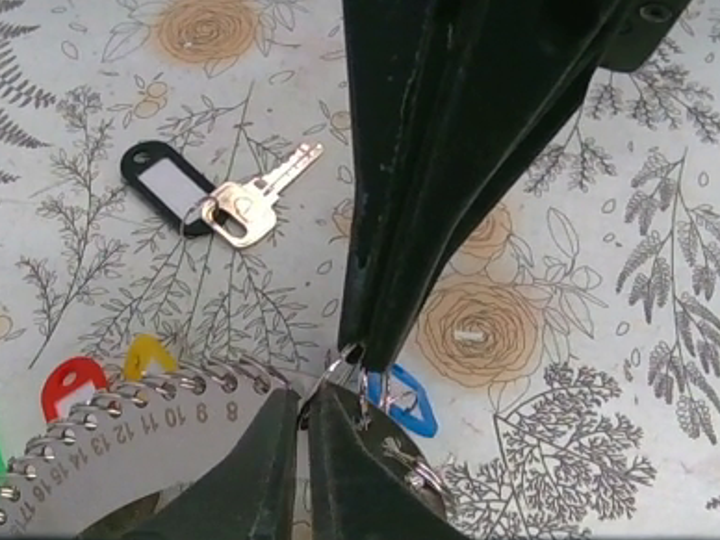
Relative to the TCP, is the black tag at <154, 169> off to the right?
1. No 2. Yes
1
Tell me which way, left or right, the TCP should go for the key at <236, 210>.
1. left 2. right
1
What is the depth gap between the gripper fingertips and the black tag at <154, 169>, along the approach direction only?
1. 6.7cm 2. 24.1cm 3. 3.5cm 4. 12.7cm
4
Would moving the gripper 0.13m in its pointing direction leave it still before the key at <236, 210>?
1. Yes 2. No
2
